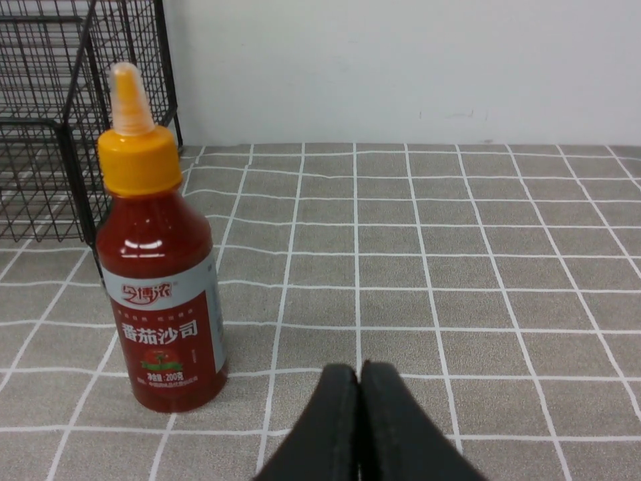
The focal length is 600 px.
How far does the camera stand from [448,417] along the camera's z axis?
320 mm

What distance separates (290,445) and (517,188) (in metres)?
0.48

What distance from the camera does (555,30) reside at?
52.8 centimetres

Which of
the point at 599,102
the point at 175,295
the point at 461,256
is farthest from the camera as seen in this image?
the point at 599,102

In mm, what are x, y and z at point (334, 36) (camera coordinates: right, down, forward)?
(13, -180, 538)

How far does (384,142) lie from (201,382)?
348mm

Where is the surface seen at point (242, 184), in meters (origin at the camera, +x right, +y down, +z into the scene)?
(-0.068, -0.049, 0.531)

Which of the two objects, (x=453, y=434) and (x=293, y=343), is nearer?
(x=453, y=434)

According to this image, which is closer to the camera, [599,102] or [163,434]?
[163,434]

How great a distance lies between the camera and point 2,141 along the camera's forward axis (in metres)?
0.54

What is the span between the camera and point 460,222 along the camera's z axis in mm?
480

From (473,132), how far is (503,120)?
2.9 centimetres

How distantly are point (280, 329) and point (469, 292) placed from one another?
13.2 cm

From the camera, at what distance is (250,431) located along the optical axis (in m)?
0.31

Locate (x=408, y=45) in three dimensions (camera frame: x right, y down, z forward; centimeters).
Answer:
(7.8, -17.3, 54.0)

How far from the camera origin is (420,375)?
13.57 inches

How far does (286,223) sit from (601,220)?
0.25 metres

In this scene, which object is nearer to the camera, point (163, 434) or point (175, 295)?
point (175, 295)

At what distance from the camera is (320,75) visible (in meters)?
0.56

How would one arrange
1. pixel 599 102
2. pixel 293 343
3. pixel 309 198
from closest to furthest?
pixel 293 343 → pixel 309 198 → pixel 599 102

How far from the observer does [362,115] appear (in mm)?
580

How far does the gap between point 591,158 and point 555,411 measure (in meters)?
0.33

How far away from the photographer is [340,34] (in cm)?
53.6
